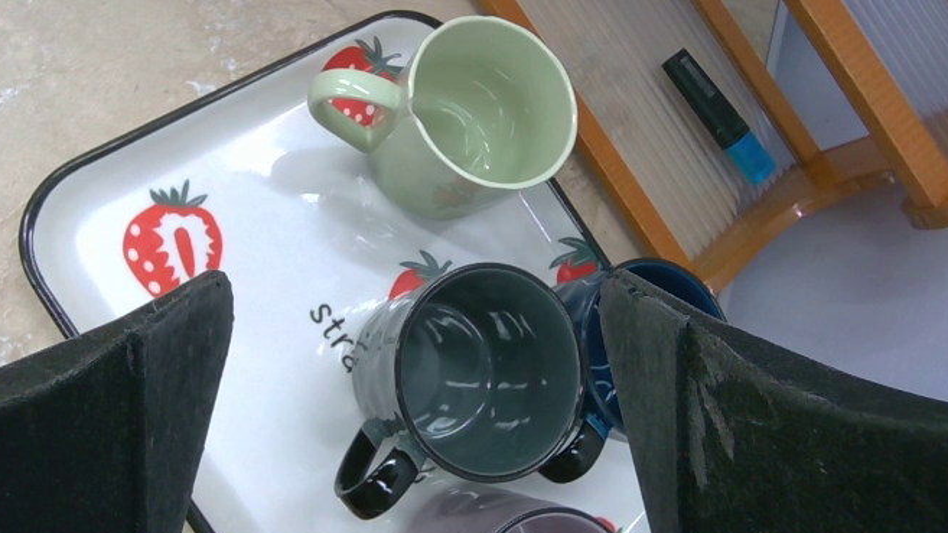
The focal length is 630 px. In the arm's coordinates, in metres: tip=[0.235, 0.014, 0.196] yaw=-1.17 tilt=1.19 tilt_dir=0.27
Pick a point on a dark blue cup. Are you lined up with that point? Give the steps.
Dark blue cup: at (600, 423)
Going straight down, the gripper lands at: (301, 342)
Error right in the picture: about 0.128 m
Error up in the picture: about -0.039 m
Picture right, in the arm's axes = (cos(yaw), sin(yaw)) = (cos(-1.17), sin(-1.17)) = (0.390, -0.921)
Picture up, in the arm's axes = (-sin(yaw), cos(yaw)) = (0.921, 0.390)
Move = error right * picture right + error up * picture up = 0.128 * (0.390, -0.921) + (-0.039) * (0.921, 0.390) = (0.014, -0.133) m
New position = tip + move = (0.235, 0.014) + (0.014, -0.133) = (0.249, -0.119) m
Length of the move = sqrt(0.014^2 + (-0.133)^2) = 0.134 m
Lined up (within 0.02 m)? 0.134 >= 0.02, so no
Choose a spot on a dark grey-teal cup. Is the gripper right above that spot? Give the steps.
Dark grey-teal cup: at (468, 348)
Going straight down, the gripper lands at: (301, 342)
Error right in the picture: about 0.089 m
Error up in the picture: about -0.002 m
Picture right, in the arm's axes = (cos(yaw), sin(yaw)) = (cos(-1.17), sin(-1.17)) = (0.390, -0.921)
Picture up, in the arm's axes = (-sin(yaw), cos(yaw)) = (0.921, 0.390)
Move = error right * picture right + error up * picture up = 0.089 * (0.390, -0.921) + (-0.002) * (0.921, 0.390) = (0.033, -0.083) m
New position = tip + move = (0.235, 0.014) + (0.033, -0.083) = (0.268, -0.069) m
Length of the move = sqrt(0.033^2 + (-0.083)^2) = 0.089 m
Lined up (within 0.02 m)? 0.089 >= 0.02, so no
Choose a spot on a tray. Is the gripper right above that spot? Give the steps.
Tray: at (282, 218)
Going straight down, the gripper lands at: (301, 342)
Error right in the picture: about -0.014 m
Error up in the picture: about 0.065 m
Picture right, in the arm's axes = (cos(yaw), sin(yaw)) = (cos(-1.17), sin(-1.17)) = (0.390, -0.921)
Picture up, in the arm's axes = (-sin(yaw), cos(yaw)) = (0.921, 0.390)
Move = error right * picture right + error up * picture up = -0.014 * (0.390, -0.921) + 0.065 * (0.921, 0.390) = (0.054, 0.038) m
New position = tip + move = (0.235, 0.014) + (0.054, 0.038) = (0.289, 0.052) m
Length of the move = sqrt(0.054^2 + 0.038^2) = 0.066 m
Lined up (within 0.02 m)? 0.066 >= 0.02, so no
